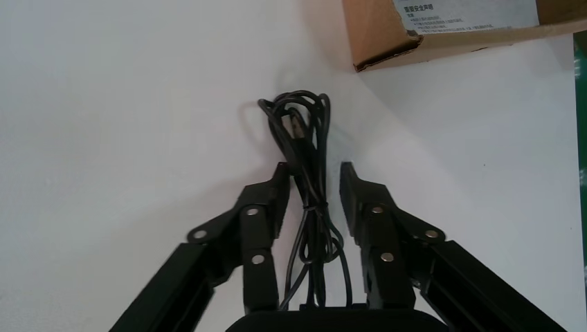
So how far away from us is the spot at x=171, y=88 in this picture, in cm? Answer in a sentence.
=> Along the camera's viewing axis, the spot at x=171, y=88 is 17.7 cm out.
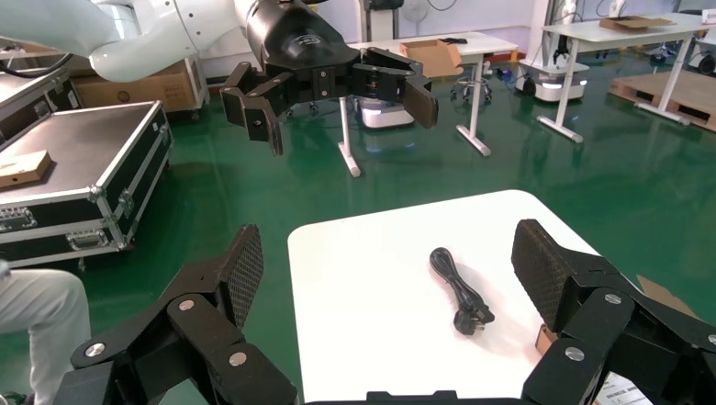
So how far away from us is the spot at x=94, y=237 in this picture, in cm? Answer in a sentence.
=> Along the camera's viewing axis, the spot at x=94, y=237 is 169.0 cm out.
